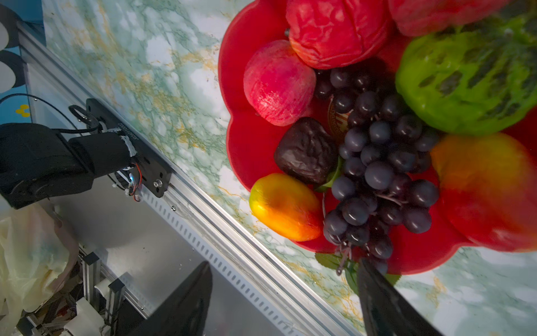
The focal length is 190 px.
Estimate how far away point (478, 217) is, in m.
0.11
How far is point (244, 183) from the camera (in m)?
0.20
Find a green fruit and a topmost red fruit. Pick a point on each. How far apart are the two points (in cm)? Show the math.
Green fruit: at (467, 77), depth ≈ 9.1 cm
Topmost red fruit: at (340, 32), depth ≈ 11.0 cm
Gap across the image ≈ 6.5 cm
Depth gap = 11.0 - 9.1 = 1.9 cm
Total distance = √(gap across the image² + depth gap²) = √(6.5² + 1.9²) = 6.8 cm
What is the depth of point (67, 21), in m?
0.30
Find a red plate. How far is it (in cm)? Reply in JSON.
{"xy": [260, 25], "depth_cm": 14.8}
